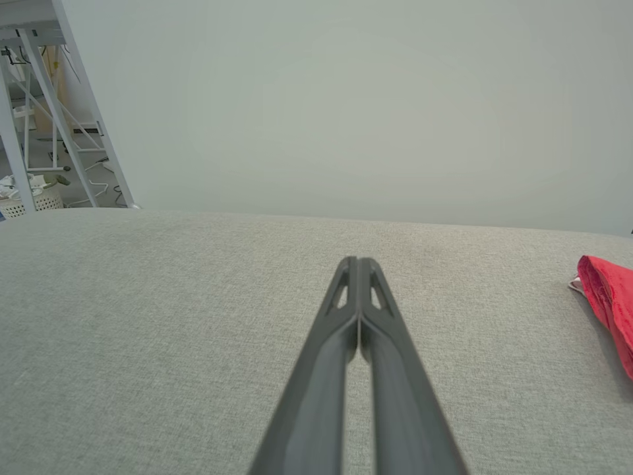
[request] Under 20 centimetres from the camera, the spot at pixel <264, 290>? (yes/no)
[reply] No
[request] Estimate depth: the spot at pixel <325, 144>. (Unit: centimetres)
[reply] 65.1 centimetres
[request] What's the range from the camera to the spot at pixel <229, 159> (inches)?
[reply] 29.2 inches
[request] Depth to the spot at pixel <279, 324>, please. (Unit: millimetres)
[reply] 291 millimetres
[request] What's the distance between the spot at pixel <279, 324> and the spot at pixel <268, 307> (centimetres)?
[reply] 2.6 centimetres
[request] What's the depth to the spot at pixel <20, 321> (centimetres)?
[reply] 32.7 centimetres
